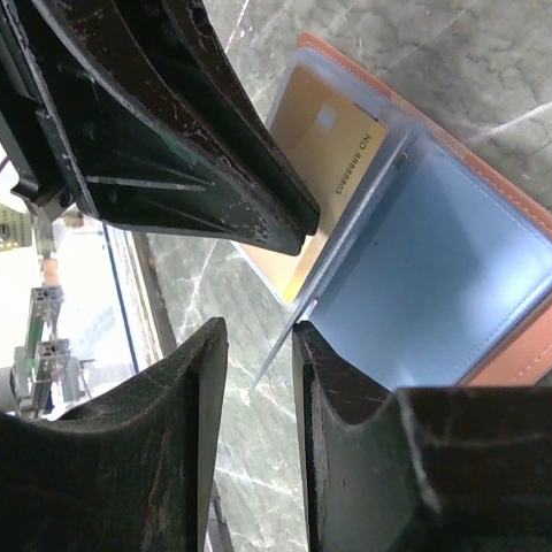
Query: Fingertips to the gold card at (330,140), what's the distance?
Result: 7.3 centimetres
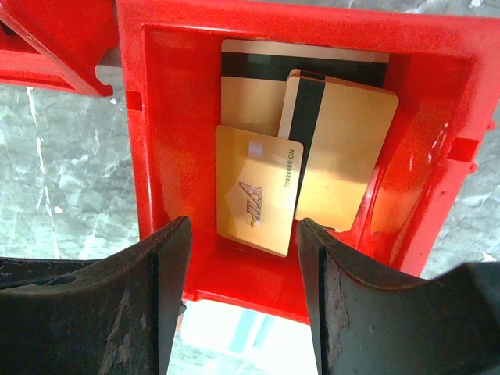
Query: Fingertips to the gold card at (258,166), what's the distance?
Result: 4.2 centimetres
